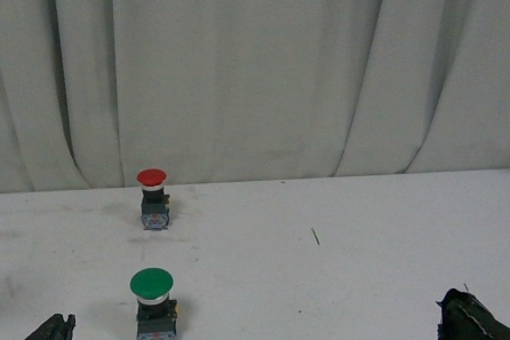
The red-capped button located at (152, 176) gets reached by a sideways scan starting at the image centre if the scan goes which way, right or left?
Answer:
left
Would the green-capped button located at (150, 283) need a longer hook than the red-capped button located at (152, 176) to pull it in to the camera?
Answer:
no
